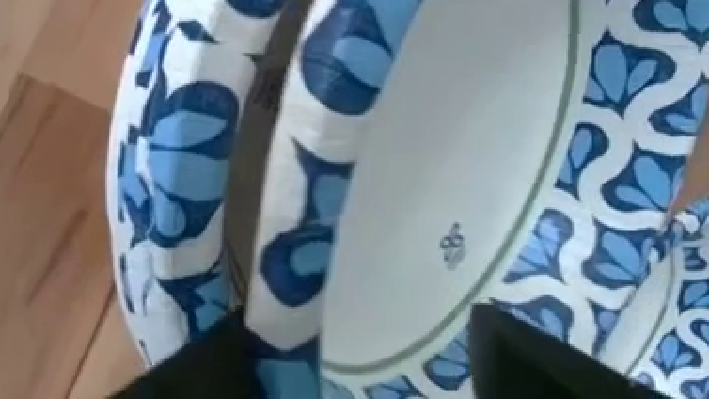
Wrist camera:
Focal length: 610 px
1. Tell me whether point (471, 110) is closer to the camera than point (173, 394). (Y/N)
N
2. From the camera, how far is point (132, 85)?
101 millimeters
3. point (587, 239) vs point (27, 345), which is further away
point (587, 239)
